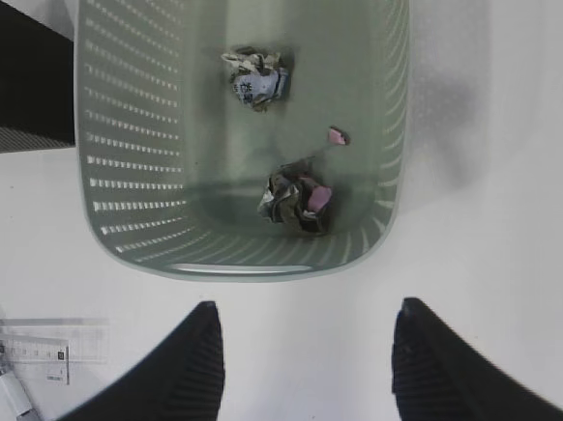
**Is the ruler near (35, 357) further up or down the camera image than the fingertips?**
down

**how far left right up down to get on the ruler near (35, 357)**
left by 6.9 inches, down by 5.7 inches

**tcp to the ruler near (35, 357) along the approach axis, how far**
6.1 inches

